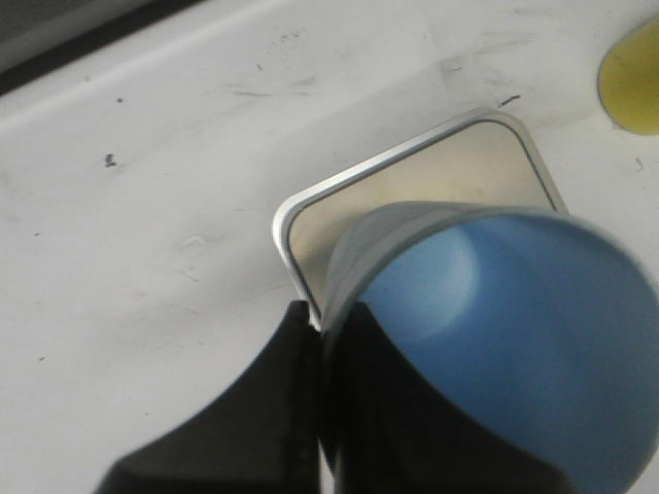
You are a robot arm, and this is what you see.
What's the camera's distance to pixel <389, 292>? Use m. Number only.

0.197

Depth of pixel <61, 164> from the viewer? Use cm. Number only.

29.1

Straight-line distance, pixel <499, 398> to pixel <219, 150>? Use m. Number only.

0.201

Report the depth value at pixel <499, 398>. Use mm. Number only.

170

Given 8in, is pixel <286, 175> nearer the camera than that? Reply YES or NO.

NO

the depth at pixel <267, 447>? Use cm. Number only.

6.3

